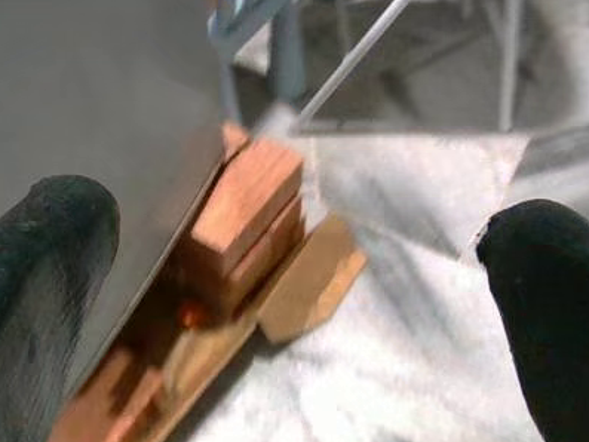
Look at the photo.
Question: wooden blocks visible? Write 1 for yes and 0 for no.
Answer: 1

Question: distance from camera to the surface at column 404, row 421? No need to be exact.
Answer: 834 millimeters

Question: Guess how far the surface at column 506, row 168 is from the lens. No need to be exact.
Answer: 1110 millimeters

